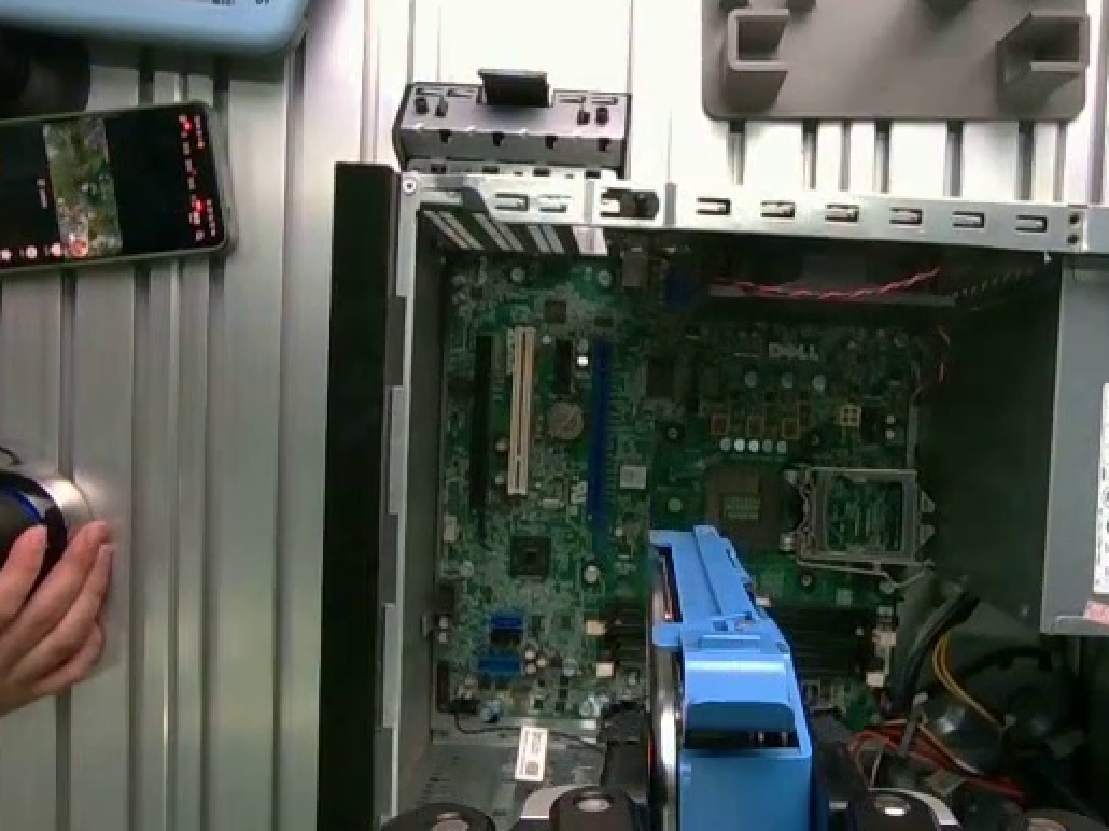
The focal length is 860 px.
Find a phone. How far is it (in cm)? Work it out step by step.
Pixel: (89, 188)
Edge pixels: (87, 112), (101, 260)
Apparent size = √((101 - 87)² + (260 - 112)²) = 149 px
Real size ≈ 7.7 cm
Depth = focal length · real size / apparent size = 860 · 7.7 / 149 = 44.4 cm
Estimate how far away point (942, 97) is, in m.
0.458
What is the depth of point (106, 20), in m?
0.419
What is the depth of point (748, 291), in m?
0.306
